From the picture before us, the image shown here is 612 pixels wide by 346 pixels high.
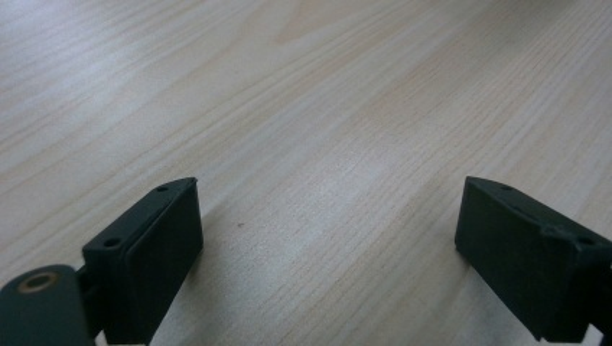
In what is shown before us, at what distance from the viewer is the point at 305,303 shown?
0.095 meters

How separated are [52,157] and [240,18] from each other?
0.104m

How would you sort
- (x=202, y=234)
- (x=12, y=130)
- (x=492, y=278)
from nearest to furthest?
(x=492, y=278) → (x=202, y=234) → (x=12, y=130)

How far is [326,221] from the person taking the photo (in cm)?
10.7

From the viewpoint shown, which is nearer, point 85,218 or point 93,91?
point 85,218

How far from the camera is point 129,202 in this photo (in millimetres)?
109

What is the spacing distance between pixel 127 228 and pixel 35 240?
0.068m

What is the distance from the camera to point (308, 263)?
0.100 m

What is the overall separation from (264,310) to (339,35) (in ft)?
0.416

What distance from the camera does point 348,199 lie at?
0.364 ft

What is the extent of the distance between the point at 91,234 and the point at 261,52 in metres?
0.101

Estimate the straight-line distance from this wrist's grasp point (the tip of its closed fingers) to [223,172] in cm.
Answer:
4.1

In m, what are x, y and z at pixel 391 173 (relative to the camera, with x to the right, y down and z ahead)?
(0.032, 0.000, 0.116)

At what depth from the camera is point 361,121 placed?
127 mm

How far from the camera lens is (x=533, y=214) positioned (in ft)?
0.212

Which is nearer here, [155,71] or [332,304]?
[332,304]

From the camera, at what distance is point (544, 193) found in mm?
114

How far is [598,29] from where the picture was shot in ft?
0.520

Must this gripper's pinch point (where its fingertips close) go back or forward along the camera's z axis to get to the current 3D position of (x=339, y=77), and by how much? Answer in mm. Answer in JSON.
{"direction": "forward", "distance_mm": 25}

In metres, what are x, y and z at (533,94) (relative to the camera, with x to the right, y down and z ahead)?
(0.100, -0.035, 0.137)

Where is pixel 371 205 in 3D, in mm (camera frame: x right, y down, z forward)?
(23, 11, 110)

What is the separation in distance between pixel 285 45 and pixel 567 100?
12.8 centimetres

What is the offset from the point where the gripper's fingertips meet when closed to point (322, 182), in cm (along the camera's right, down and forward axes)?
(-0.4, -0.4, 0.0)

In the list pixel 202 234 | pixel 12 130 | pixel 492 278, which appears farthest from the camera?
pixel 12 130

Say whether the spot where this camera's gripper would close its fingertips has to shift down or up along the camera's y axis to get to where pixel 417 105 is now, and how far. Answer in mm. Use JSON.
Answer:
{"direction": "up", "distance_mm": 36}

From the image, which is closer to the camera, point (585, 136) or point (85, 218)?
point (85, 218)

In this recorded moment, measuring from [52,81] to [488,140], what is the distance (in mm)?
185
